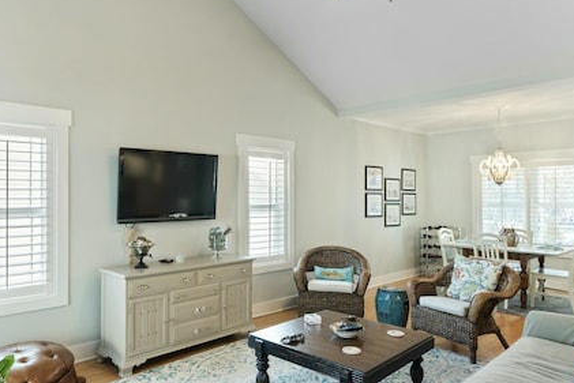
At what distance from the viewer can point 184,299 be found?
368cm

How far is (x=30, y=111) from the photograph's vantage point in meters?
3.23

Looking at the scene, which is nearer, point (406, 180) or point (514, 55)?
point (514, 55)

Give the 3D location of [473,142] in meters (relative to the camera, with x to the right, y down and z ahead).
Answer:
(3.20, -0.85, 7.47)

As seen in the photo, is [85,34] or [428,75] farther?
[428,75]

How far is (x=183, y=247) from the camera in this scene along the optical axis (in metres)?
4.28

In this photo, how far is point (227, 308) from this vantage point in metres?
4.04

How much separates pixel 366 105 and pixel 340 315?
3.31 metres

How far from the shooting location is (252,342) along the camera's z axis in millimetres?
2765

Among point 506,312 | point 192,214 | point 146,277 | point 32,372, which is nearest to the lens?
point 32,372

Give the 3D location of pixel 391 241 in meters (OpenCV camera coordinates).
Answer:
(1.74, 0.85, 7.14)

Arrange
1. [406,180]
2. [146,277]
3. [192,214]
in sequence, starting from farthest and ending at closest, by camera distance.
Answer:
[406,180], [192,214], [146,277]

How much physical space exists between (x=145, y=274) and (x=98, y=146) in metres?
1.24

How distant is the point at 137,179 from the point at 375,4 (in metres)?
2.91

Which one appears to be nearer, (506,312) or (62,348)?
(62,348)

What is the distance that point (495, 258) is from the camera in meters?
5.31

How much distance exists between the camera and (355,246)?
635 centimetres

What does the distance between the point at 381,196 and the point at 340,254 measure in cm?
212

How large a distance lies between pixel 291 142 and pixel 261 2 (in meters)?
1.69

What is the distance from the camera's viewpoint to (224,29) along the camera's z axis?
4.70m

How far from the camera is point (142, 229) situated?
3960 mm

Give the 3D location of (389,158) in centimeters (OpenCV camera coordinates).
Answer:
(169, -54, 711)

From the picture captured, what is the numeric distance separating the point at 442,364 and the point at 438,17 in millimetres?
3183
